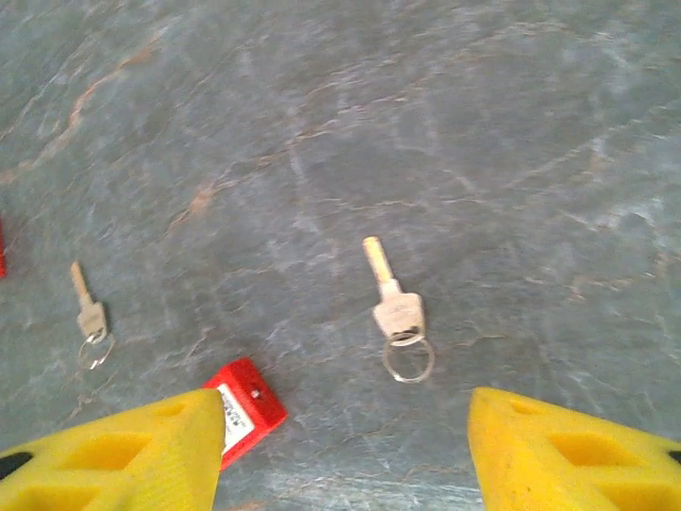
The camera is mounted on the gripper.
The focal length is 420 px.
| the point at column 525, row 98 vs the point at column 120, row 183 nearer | The point at column 525, row 98 |
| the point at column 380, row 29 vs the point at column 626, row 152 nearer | The point at column 626, row 152 |
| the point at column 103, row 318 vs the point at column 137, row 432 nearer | The point at column 137, row 432 |
